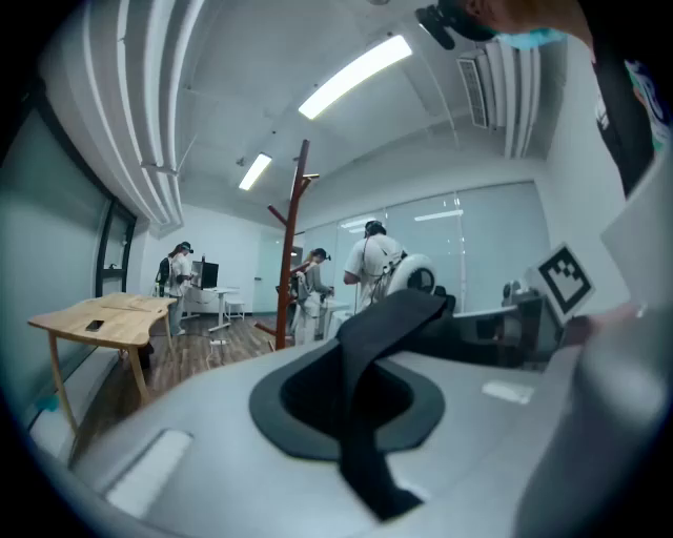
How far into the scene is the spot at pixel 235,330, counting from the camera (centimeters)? 287.5 cm
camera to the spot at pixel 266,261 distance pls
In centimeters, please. 451.0 cm
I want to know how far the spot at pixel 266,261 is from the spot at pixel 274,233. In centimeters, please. 90.5 cm
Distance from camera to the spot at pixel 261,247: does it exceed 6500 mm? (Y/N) N
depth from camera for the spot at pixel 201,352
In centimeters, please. 173.5 cm
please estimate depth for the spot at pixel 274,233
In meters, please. 4.725 m
